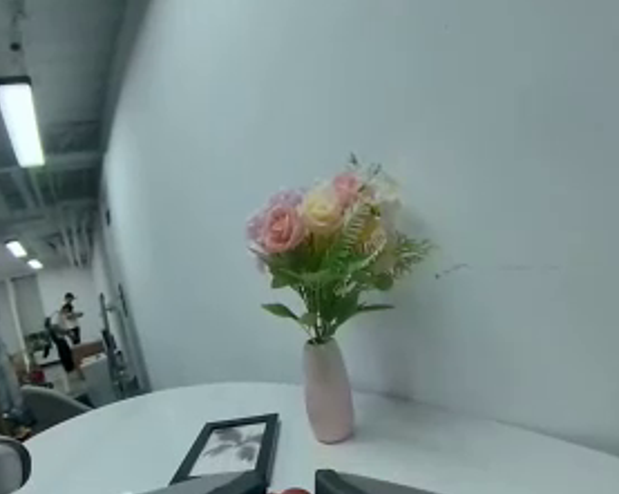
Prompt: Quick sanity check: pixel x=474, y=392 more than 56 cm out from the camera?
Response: No.

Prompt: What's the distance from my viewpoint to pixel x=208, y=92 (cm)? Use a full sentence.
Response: Pixel x=208, y=92 sits 84.5 cm from the camera.

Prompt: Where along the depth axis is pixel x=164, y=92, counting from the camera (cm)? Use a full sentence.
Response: The photo places pixel x=164, y=92 at a depth of 115.2 cm.

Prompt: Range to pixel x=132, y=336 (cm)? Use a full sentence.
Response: In this image, the depth of pixel x=132, y=336 is roughly 301.2 cm.

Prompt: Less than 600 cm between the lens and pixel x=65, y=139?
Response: Yes.

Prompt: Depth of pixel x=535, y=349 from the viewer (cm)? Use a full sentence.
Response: The distance from the camera to pixel x=535, y=349 comes out to 30.6 cm.

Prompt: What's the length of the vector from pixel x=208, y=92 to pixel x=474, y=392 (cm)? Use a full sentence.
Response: The segment joining pixel x=208, y=92 and pixel x=474, y=392 has a length of 87.9 cm.

